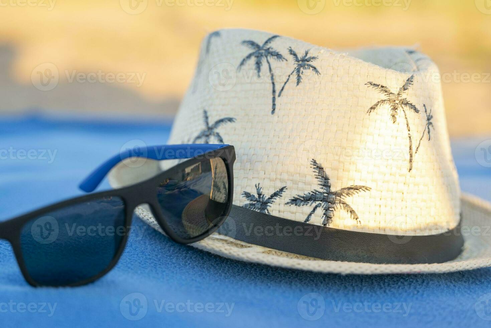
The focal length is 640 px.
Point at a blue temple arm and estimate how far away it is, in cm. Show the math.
Pixel: (146, 154)
Endpoints: (78, 186), (227, 145)
Size in the image = sqrt((227 - 78)**2 + (186 - 145)**2) = 155 px
Physical size ~ 9.6 cm
Distance from the camera = focal length * physical size / size in the image = 640 * 9.6 / 155 = 39.6 cm
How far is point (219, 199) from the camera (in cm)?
38.1
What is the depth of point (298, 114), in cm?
38.5
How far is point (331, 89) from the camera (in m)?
0.383
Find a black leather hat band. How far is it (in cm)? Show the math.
Pixel: (340, 240)
Endpoints: (220, 228), (460, 252)
Size in the image = sqrt((460 - 220)**2 + (252 - 228)**2) = 241 px
Physical size ~ 13.9 cm
Distance from the camera = focal length * physical size / size in the image = 640 * 13.9 / 241 = 36.9 cm
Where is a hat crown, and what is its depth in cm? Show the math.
Pixel: (326, 132)
Endpoints: (194, 78), (457, 185)
Size in the image = sqrt((457 - 194)**2 + (185 - 78)**2) = 284 px
Physical size ~ 17.1 cm
Distance from the camera = focal length * physical size / size in the image = 640 * 17.1 / 284 = 38.5 cm
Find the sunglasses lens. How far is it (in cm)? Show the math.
Pixel: (73, 241)
Endpoints: (25, 265), (124, 214)
Size in the image = sqrt((124 - 25)**2 + (265 - 214)**2) = 111 px
Physical size ~ 5.8 cm
Distance from the camera = focal length * physical size / size in the image = 640 * 5.8 / 111 = 33.4 cm
